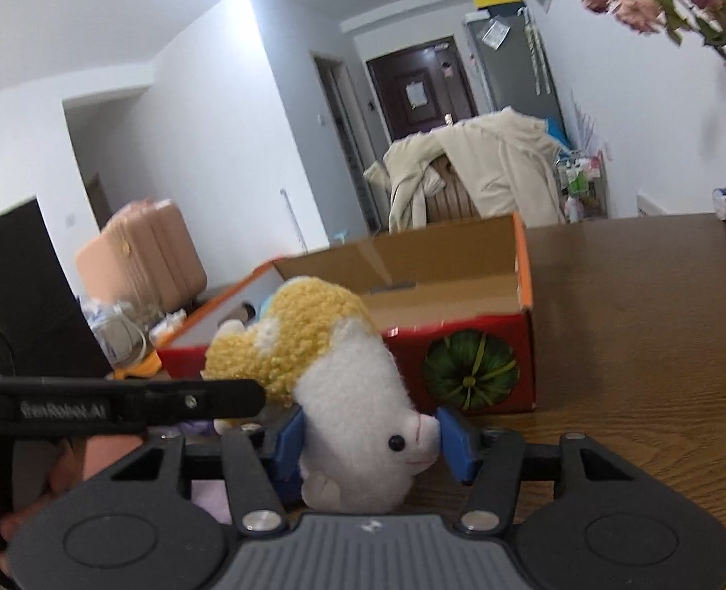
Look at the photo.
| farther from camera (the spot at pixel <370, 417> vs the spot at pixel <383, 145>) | the spot at pixel <383, 145> |
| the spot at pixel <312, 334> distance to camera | 0.5 feet |
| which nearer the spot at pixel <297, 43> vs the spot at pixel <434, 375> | the spot at pixel <434, 375> |
